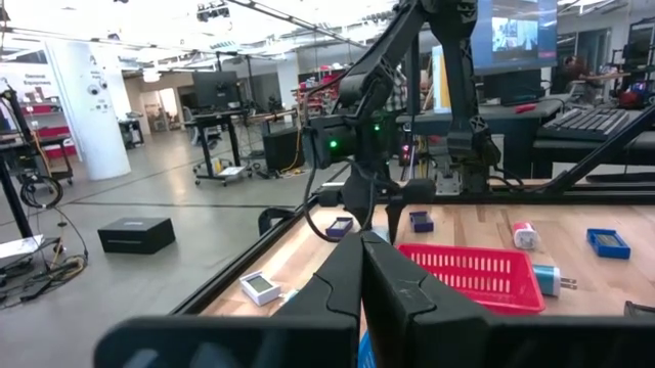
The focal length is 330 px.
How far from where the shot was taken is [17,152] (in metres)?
2.82

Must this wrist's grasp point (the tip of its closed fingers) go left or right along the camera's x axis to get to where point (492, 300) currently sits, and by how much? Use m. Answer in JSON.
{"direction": "right", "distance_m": 0.179}

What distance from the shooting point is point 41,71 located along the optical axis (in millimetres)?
4717

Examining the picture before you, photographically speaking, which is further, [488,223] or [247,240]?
[247,240]

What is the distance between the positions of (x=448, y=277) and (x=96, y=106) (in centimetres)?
582.0

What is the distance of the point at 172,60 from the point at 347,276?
606.5 centimetres

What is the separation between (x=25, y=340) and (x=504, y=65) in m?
2.58

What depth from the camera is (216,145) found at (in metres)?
5.56

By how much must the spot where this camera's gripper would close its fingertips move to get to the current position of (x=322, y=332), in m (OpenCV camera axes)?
(-0.011, -0.004, -0.075)

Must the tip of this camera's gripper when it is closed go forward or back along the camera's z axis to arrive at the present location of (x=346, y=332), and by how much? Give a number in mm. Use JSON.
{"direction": "back", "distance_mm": 75}

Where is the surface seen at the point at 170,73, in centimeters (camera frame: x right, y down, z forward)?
(-261.6, -186.4, 537.8)

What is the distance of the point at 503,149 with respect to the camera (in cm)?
94.5

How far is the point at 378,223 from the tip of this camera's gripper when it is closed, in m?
0.55

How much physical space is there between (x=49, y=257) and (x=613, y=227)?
353.9 cm

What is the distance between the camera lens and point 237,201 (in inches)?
142.03

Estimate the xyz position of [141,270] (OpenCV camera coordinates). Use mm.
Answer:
(-1349, 597, 2351)

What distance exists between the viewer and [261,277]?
47.8 centimetres

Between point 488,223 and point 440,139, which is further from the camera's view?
point 440,139

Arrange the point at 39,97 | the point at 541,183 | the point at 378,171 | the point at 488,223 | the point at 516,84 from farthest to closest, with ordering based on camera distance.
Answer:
the point at 39,97 → the point at 516,84 → the point at 541,183 → the point at 488,223 → the point at 378,171

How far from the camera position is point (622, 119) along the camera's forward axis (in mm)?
920

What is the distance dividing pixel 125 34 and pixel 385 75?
18.627ft

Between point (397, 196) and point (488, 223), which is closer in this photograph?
point (397, 196)

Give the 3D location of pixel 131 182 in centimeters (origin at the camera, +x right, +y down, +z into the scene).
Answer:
(-298.4, -6.8, 493.6)

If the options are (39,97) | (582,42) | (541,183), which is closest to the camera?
(541,183)

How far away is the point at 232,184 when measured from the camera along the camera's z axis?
4.33 m

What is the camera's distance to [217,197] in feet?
12.52

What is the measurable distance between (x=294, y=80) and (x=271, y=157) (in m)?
1.54
